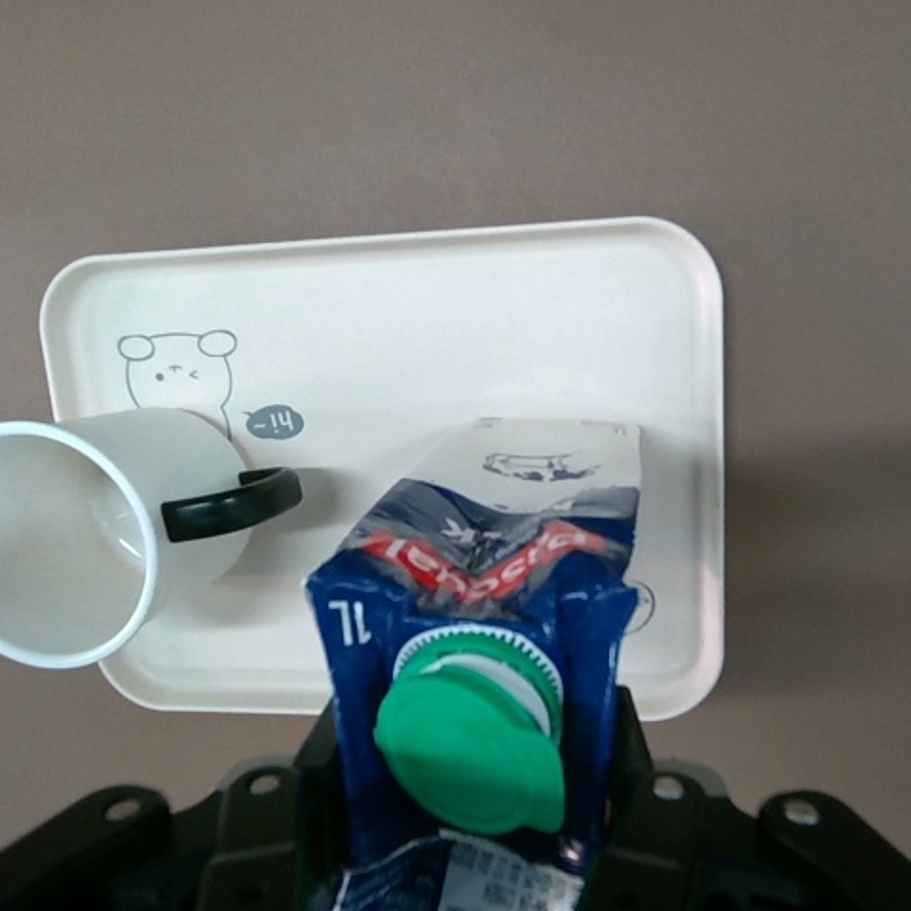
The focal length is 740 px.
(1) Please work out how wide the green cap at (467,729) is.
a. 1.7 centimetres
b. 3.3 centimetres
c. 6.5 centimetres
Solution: b
